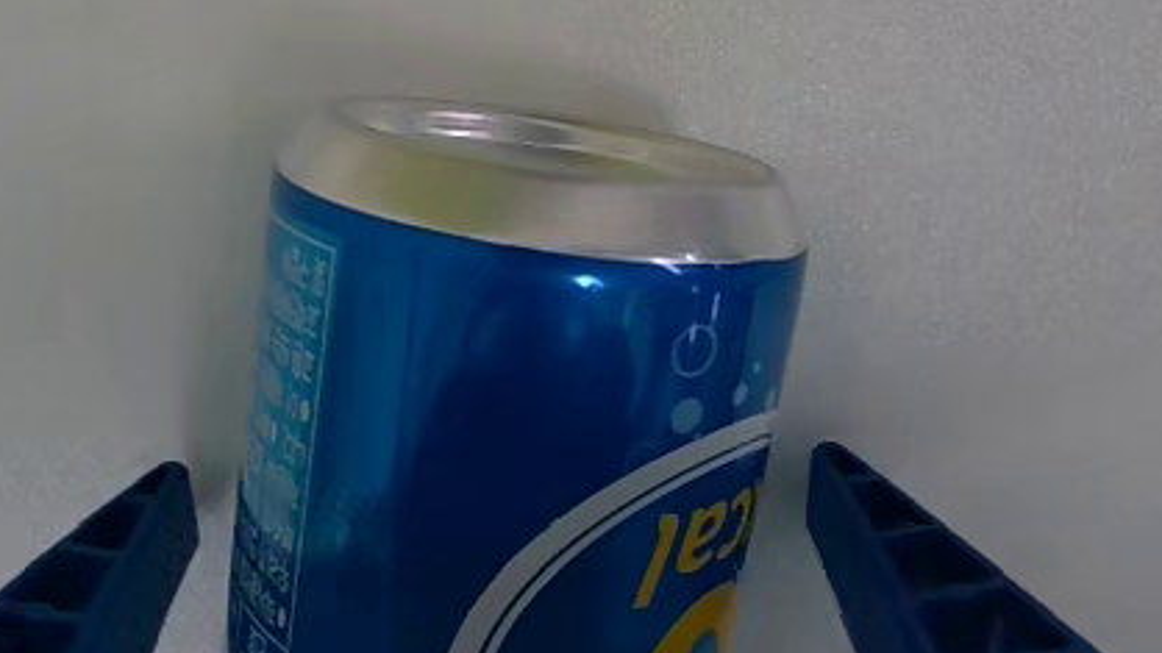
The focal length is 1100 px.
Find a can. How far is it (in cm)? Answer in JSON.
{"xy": [501, 476], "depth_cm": 8.9}
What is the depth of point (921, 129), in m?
0.130
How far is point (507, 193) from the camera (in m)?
0.088
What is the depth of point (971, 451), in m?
0.135
